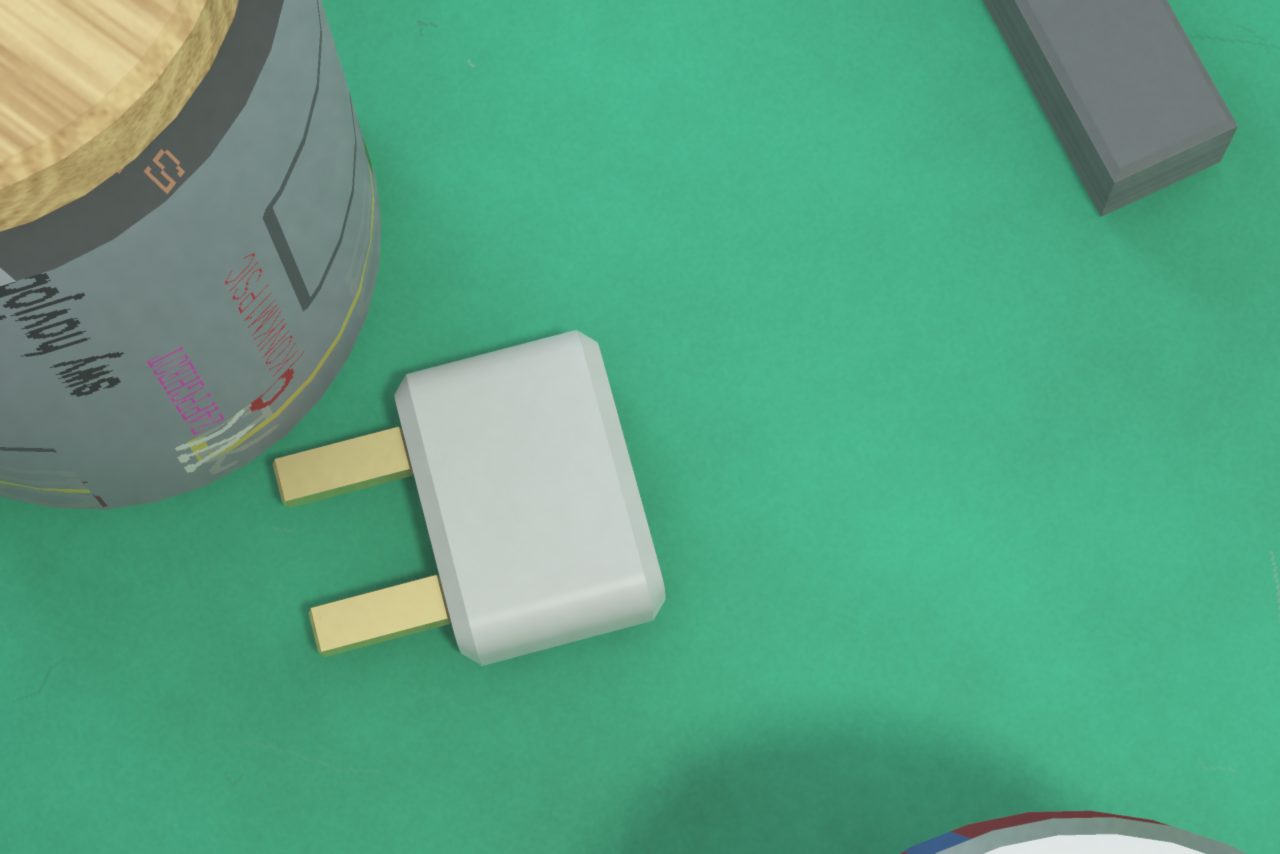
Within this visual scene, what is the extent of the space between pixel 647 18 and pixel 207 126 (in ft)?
0.42

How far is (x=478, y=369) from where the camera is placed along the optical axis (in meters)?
0.41

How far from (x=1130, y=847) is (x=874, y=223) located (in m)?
0.15

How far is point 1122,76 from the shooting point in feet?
1.36

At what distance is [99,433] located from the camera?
0.38m

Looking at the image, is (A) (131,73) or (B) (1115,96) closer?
(A) (131,73)

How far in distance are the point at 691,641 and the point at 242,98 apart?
12.3 centimetres

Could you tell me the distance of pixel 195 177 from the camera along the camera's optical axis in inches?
12.69

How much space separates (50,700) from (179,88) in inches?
5.09

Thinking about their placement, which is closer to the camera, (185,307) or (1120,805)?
(185,307)

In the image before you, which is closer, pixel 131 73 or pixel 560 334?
pixel 131 73

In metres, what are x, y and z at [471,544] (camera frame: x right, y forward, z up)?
(-0.023, 0.400, -0.016)

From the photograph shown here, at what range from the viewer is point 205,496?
0.42 metres

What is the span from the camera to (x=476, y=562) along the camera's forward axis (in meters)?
0.40

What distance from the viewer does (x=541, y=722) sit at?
1.345ft

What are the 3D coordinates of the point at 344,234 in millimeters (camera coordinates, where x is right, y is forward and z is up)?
(-39, 390, 26)

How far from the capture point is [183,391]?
1.227 ft
